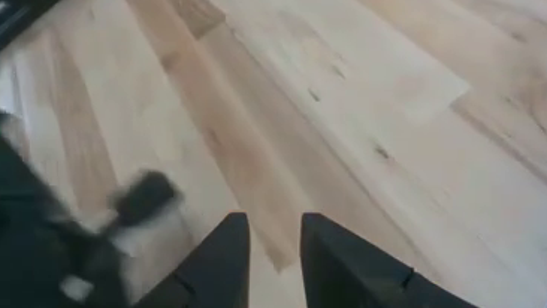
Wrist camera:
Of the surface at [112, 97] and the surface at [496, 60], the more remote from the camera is the surface at [112, 97].
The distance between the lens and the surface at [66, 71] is 565 mm.
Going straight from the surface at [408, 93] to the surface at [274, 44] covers 138 mm.
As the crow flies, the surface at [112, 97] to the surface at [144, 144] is 91 mm.
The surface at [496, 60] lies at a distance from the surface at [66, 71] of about 460 mm.
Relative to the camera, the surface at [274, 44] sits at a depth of 437 mm.
